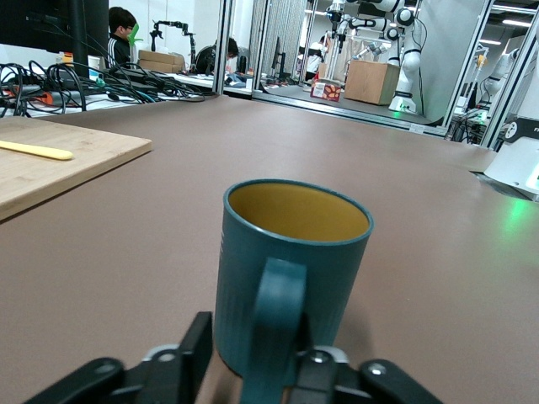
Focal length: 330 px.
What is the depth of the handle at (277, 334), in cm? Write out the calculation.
Actual span: about 1.7 cm
Edges: (253, 330), (296, 338)
Apparent span = sqrt((296 - 253)^2 + (338 - 330)^2) = 44 px
Depth = focal length * actual span / apparent span = 330 * 1.7 / 44 = 12.8 cm
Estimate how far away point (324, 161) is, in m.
0.674
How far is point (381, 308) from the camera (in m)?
0.255
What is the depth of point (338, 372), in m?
0.113
